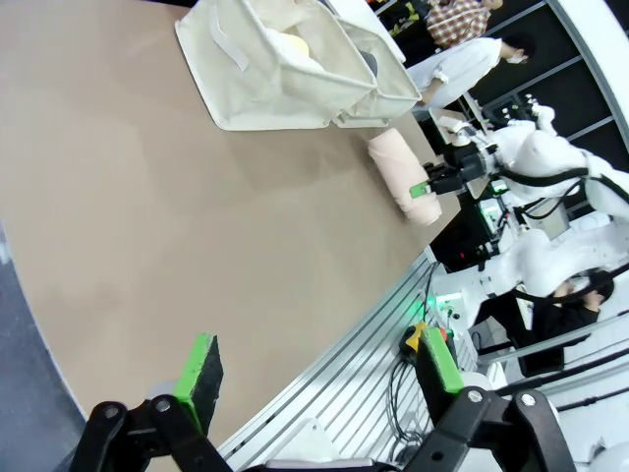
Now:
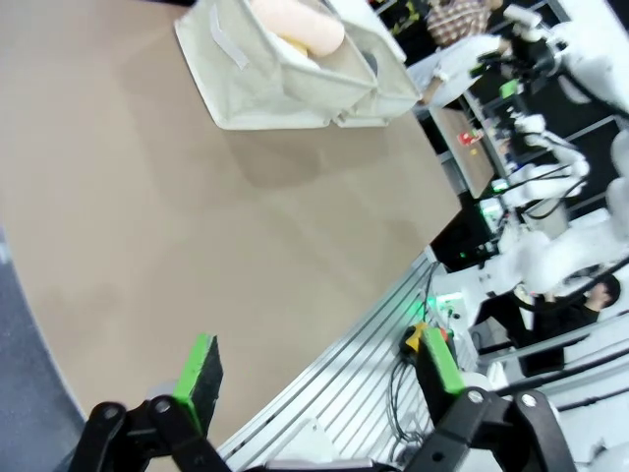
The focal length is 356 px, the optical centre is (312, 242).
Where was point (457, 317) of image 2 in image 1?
[457, 317]
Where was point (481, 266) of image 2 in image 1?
[480, 267]
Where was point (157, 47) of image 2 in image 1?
[157, 48]
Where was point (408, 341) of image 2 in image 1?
[408, 341]
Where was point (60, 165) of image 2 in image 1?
[60, 165]
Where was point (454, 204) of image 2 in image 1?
[454, 204]
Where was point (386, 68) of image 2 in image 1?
[386, 69]
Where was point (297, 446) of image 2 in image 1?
[297, 446]
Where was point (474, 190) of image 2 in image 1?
[473, 190]
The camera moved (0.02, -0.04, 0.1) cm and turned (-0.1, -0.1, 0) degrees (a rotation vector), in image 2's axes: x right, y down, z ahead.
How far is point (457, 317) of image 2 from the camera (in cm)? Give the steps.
In image 1: (457, 317)
Lens distortion: too large to triangulate
Depth ~ 104.2 cm
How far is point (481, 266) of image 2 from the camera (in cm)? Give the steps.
In image 1: (480, 267)
Lens distortion: too large to triangulate
Depth ~ 99.9 cm
